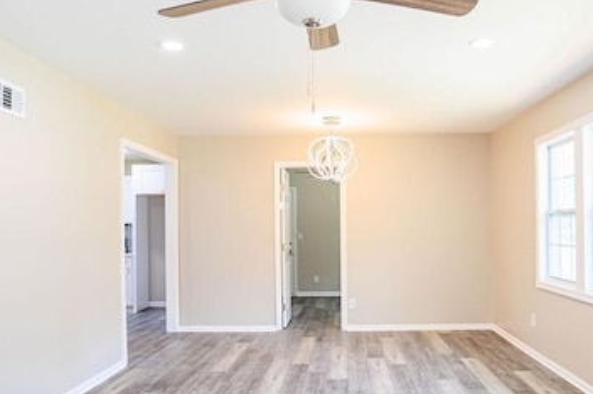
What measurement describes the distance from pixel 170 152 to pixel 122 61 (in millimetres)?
2532

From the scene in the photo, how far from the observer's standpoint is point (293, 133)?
5.93 m

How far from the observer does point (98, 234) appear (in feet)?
13.9

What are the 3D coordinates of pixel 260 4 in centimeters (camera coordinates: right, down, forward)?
(-17, -98, 258)

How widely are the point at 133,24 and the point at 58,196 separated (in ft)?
4.87

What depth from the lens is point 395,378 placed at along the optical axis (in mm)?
3892

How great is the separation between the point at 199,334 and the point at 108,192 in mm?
2282

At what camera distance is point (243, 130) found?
5777 millimetres

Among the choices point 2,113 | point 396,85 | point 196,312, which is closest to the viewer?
point 2,113

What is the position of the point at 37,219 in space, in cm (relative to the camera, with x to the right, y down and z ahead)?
(-172, 17, 343)

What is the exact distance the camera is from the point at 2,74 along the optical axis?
317 cm

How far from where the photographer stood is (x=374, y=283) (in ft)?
19.3

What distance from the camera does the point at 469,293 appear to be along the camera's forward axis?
5.72 meters

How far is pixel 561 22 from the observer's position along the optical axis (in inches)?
105

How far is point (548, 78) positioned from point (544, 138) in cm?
78

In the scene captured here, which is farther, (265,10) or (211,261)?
(211,261)

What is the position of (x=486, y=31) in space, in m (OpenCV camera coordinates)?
(1.14, -0.98, 2.84)

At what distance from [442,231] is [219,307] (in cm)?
295

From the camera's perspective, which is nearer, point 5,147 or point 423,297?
point 5,147

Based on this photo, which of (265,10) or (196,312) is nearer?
(265,10)

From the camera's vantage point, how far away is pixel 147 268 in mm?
8011

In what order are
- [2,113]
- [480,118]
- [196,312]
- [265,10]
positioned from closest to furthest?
[265,10], [2,113], [480,118], [196,312]

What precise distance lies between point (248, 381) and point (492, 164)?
389 cm
